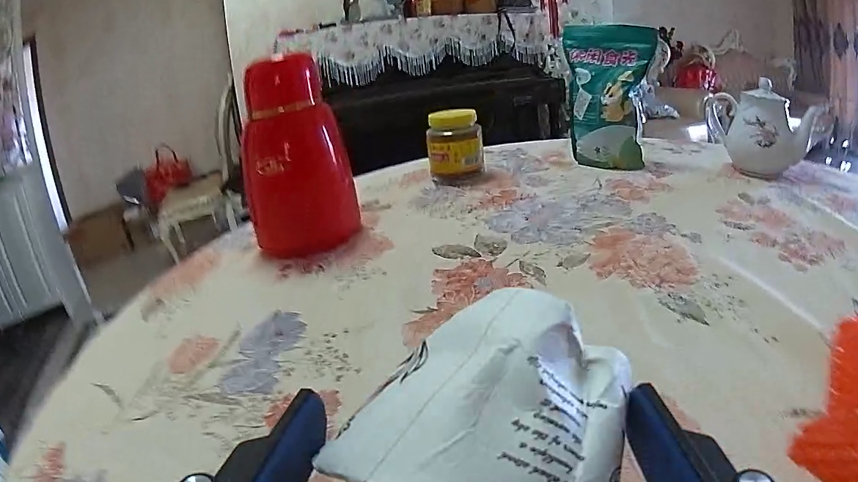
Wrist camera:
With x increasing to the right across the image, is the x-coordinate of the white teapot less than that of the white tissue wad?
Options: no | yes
no
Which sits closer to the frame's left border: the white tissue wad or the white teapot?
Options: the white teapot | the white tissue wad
the white tissue wad
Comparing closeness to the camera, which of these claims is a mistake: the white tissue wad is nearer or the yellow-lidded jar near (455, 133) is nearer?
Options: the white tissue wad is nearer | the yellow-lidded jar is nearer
the yellow-lidded jar is nearer
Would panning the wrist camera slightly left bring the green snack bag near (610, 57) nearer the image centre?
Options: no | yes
no
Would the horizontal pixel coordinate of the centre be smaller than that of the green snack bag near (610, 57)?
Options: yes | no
yes
